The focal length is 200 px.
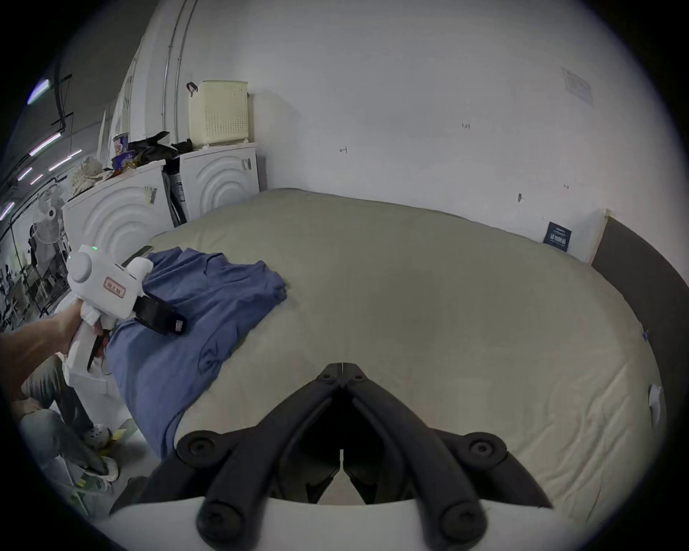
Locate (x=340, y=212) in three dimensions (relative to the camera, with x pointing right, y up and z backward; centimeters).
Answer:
(-1.8, 25.5, -79.9)

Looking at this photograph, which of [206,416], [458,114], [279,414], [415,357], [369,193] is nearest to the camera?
[279,414]

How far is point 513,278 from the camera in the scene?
42.9 centimetres

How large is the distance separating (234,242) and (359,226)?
404 millimetres

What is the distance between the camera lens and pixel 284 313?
12.80 inches

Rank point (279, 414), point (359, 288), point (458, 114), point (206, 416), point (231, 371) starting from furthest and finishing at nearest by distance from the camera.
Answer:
point (458, 114) > point (359, 288) > point (231, 371) > point (206, 416) > point (279, 414)

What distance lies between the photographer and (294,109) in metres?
0.988

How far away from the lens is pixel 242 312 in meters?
0.309

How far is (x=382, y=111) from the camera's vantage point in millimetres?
819

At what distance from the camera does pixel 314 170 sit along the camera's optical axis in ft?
3.826

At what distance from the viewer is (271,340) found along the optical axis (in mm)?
274

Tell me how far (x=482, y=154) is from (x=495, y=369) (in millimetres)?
980

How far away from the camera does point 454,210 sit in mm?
922

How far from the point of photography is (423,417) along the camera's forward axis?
0.188m

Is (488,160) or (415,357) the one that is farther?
(488,160)

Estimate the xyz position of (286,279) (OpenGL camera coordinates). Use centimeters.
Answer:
(-11.7, -0.6, -40.3)

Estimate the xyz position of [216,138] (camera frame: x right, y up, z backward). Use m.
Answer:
(-0.811, 0.872, -0.927)

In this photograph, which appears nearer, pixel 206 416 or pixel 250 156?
pixel 206 416

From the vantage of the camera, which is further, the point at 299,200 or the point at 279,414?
the point at 299,200

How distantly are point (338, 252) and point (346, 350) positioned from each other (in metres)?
0.283

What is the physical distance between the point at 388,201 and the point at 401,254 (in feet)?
2.205

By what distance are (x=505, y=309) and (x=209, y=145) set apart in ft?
5.188

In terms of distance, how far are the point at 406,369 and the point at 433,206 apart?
95.1cm
